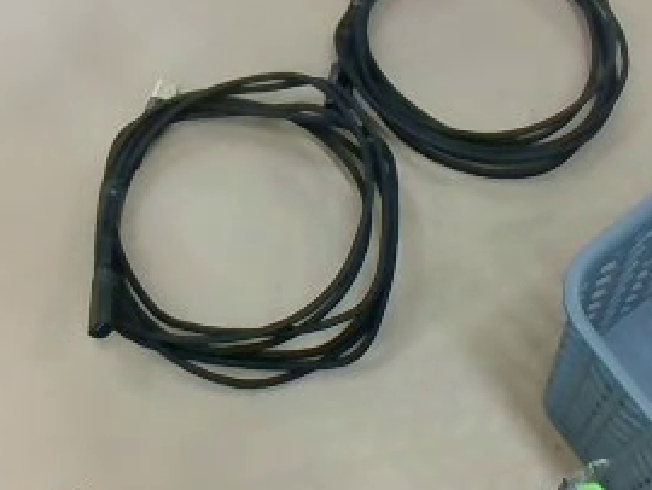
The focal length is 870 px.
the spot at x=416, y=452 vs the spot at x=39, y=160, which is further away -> spot at x=39, y=160
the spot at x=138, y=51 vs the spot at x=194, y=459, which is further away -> spot at x=138, y=51
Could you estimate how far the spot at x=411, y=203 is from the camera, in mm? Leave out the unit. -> 455
